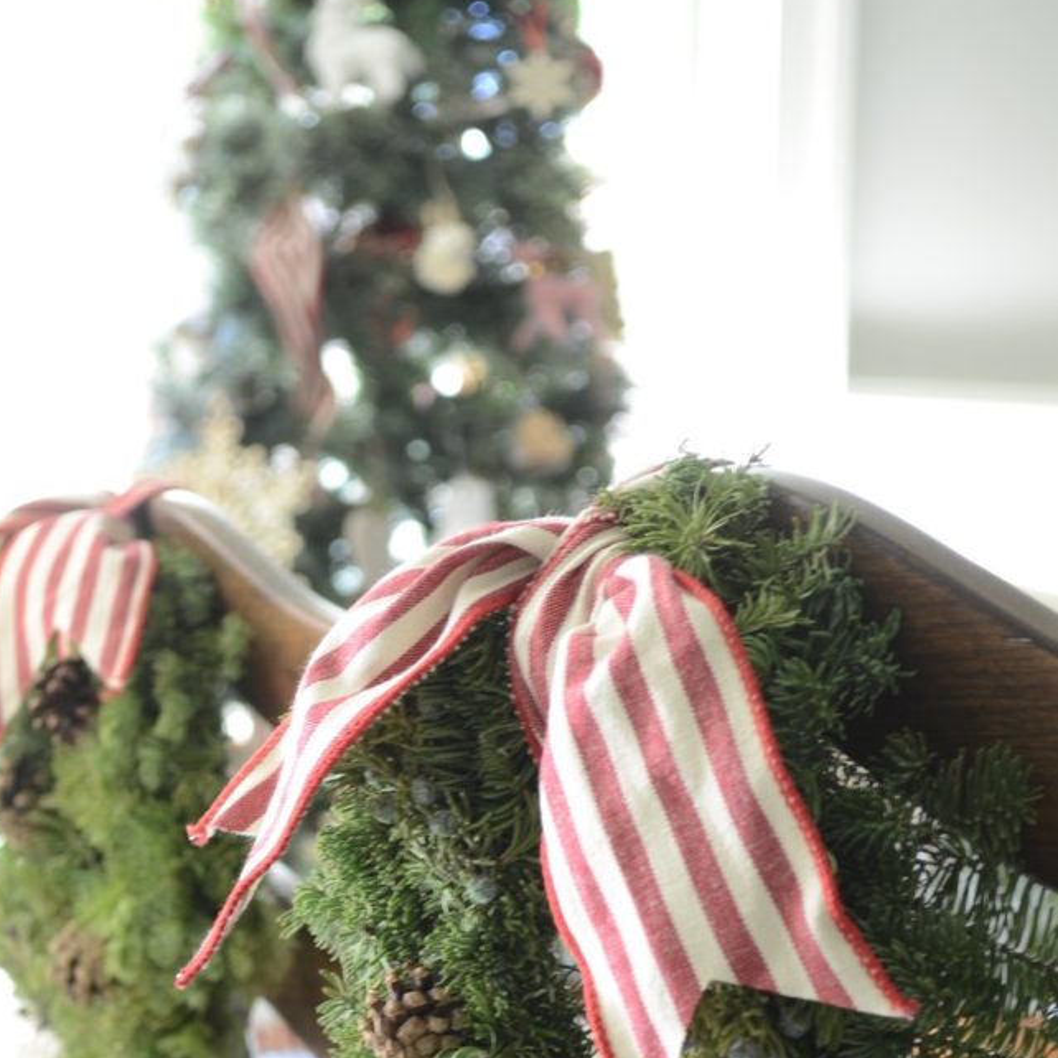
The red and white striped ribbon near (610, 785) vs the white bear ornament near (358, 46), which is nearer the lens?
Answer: The red and white striped ribbon is nearer.
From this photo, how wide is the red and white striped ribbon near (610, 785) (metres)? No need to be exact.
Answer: 0.20 m
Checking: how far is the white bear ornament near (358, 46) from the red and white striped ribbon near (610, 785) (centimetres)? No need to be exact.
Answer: Looks like 208 cm.
